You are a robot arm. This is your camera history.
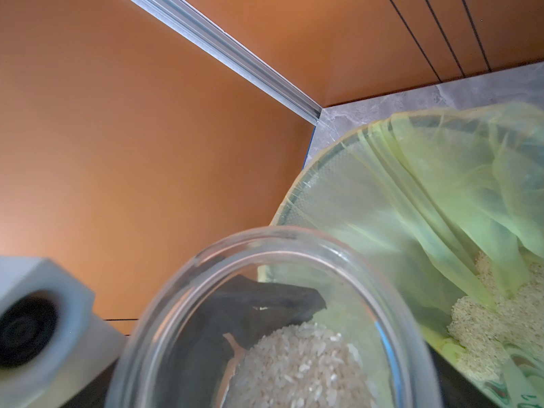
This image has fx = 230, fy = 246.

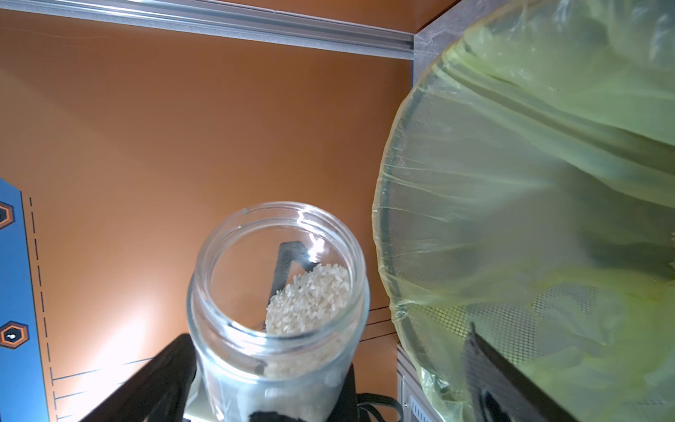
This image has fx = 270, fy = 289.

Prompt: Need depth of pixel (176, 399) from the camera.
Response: 86 mm.

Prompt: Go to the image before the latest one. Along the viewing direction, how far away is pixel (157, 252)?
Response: 552 mm.

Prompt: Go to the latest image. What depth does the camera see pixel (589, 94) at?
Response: 150 mm.

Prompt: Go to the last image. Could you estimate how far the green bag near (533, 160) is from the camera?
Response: 237 mm.

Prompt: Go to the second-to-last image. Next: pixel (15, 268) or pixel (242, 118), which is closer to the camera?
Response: Pixel (15, 268).

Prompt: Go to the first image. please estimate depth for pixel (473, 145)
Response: 128 mm.

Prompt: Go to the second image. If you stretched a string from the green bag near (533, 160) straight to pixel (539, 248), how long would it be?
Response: 94 mm.

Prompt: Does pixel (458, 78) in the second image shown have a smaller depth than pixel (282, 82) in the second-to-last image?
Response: Yes.

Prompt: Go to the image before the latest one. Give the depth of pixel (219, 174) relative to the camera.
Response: 598 mm.

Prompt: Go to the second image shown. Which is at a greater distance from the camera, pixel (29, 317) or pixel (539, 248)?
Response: Pixel (29, 317).

